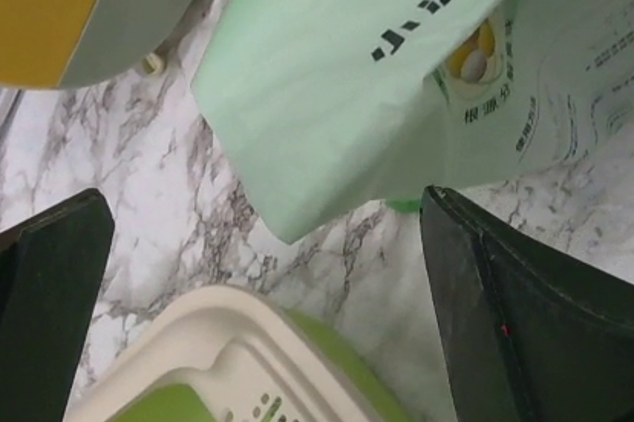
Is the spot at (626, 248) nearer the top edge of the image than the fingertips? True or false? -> False
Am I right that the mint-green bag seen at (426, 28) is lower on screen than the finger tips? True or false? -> False
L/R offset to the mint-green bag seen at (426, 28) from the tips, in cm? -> Right 4.0 cm
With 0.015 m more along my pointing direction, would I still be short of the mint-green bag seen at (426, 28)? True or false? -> True
